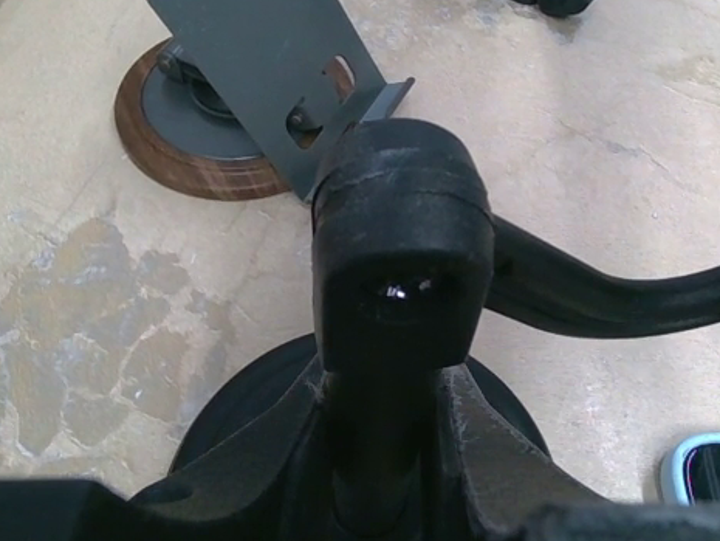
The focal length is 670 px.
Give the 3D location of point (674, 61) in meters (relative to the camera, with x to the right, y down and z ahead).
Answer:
(0.152, -0.101, 0.304)

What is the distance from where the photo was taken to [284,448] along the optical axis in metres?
0.093

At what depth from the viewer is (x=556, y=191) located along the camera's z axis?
25.9cm

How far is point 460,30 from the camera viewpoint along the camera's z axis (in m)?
0.307

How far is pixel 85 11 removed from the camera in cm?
30.3

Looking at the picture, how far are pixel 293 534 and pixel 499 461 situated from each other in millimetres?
28

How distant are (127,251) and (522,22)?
20.9 cm

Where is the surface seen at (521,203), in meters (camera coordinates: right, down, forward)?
(0.063, -0.026, 0.255)

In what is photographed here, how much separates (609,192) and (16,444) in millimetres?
223

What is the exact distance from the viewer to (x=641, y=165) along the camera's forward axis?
0.268 m

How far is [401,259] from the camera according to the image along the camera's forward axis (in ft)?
0.247

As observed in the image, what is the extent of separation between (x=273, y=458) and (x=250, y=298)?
0.143 meters

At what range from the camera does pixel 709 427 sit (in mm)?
209

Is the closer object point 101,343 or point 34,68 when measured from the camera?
point 101,343

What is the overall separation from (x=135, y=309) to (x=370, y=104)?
0.384ft

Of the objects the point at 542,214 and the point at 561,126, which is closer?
the point at 542,214

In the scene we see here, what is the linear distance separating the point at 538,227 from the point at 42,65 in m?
0.211

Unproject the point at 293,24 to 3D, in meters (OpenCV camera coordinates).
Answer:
(-0.023, -0.086, 0.234)

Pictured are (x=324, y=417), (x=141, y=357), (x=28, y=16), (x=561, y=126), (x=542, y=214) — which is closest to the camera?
(x=324, y=417)

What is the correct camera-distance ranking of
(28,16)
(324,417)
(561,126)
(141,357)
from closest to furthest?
(324,417)
(141,357)
(561,126)
(28,16)

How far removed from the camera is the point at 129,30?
29.7 centimetres

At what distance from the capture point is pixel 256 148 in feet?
0.816

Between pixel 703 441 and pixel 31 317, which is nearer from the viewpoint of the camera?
pixel 703 441
